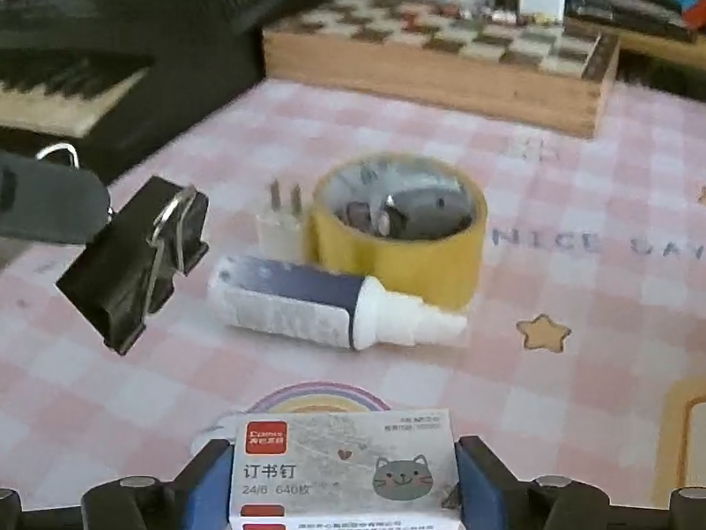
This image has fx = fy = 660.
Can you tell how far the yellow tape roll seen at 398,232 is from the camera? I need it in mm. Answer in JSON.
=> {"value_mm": 292}
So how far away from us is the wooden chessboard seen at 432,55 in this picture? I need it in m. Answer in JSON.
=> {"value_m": 0.476}
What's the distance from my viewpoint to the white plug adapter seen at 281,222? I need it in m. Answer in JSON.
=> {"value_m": 0.333}
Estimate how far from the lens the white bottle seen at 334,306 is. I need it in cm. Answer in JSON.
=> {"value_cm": 27.9}
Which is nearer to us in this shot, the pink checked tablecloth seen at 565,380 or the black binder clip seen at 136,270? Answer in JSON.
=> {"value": "black binder clip"}
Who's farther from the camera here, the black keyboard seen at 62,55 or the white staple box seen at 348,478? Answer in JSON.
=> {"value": "black keyboard"}
